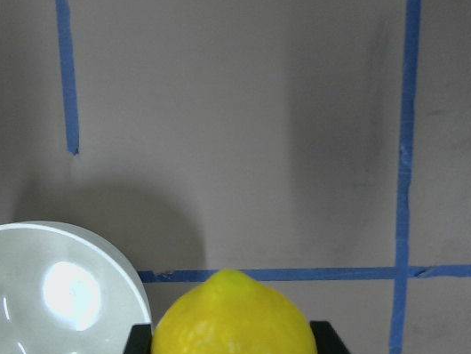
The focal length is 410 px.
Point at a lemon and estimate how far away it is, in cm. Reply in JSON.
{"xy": [234, 345], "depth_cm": 11.6}
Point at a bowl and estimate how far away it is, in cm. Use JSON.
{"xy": [30, 306], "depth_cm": 32.4}
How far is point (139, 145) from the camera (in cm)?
30.4
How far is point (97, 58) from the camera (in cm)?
29.3
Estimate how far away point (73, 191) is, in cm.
31.2
